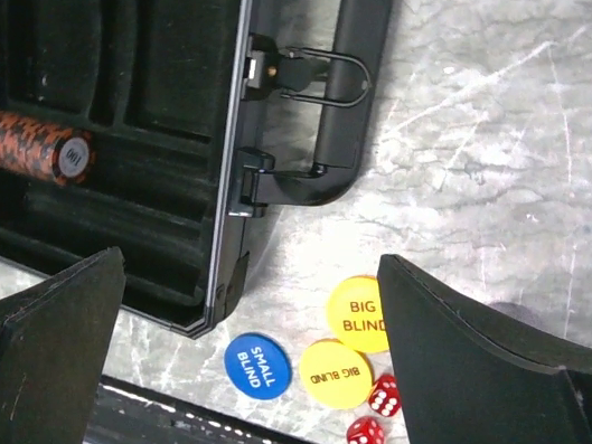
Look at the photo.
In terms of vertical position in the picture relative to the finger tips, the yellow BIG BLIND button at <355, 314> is further down.
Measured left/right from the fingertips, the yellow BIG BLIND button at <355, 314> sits 5.9 cm to the right.
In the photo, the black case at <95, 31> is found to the left of the gripper.
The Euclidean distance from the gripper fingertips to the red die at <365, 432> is 21.0 cm.
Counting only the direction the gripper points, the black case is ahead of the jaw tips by 19.9 cm.
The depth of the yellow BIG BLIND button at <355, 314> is 29.7 cm.
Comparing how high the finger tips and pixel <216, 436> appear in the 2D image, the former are higher.
